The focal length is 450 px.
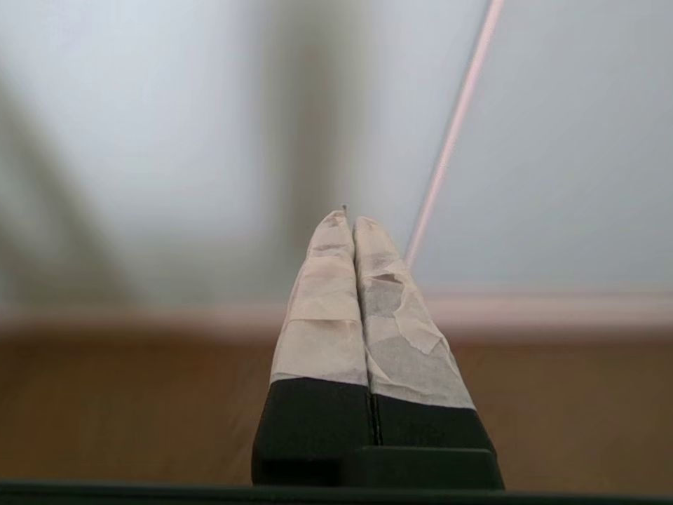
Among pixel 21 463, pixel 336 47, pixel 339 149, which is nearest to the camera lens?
pixel 336 47

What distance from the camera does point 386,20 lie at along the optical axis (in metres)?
0.46

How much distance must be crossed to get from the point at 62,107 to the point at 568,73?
578 millimetres

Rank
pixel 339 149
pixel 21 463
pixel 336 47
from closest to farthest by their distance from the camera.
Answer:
pixel 336 47 < pixel 339 149 < pixel 21 463

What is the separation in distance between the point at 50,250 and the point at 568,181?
31.54 inches

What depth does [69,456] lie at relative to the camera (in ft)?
2.48

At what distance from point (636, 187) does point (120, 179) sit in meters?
0.73

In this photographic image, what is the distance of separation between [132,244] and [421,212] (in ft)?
1.50

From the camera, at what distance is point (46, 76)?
0.47 meters

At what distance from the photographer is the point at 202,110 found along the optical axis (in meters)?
0.52

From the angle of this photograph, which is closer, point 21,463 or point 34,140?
point 34,140

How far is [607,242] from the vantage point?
778 millimetres

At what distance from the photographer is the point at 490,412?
881 mm

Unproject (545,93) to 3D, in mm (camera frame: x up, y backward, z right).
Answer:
(184, -538, 241)

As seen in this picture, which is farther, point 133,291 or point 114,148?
point 133,291

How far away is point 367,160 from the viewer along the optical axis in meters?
0.60

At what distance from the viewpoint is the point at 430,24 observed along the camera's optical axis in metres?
0.46

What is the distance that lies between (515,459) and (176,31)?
86.1cm

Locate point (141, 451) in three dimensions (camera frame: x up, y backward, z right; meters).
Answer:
(-0.353, -0.775, -0.347)

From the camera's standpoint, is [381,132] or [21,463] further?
[21,463]

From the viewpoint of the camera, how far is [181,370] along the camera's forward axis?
87.1 cm

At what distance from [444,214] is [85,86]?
505 millimetres

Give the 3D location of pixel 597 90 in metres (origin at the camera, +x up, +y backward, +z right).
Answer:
(0.188, -0.541, 0.303)
